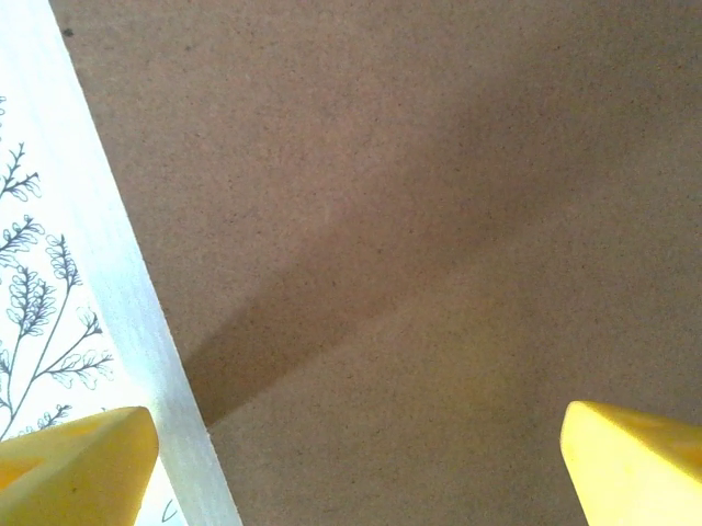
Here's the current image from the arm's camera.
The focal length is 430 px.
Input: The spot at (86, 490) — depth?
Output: The camera is 7.1 centimetres from the spot at (86, 490).
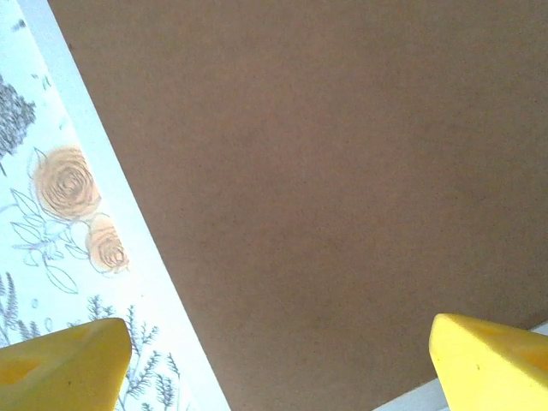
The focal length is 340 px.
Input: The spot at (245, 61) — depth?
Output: The camera is 18.0 centimetres from the spot at (245, 61).
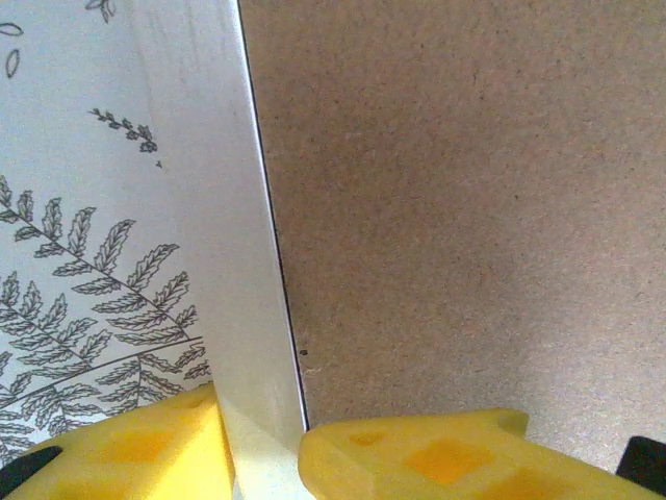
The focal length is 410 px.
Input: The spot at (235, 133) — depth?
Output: The camera is 6.8 centimetres from the spot at (235, 133).
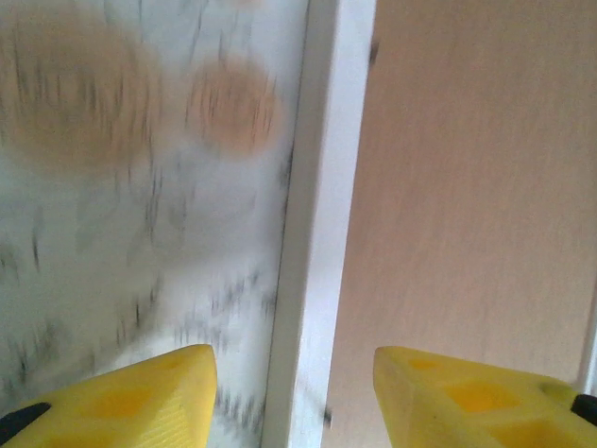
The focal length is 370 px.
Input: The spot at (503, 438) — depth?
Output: The camera is 5.5 centimetres from the spot at (503, 438).
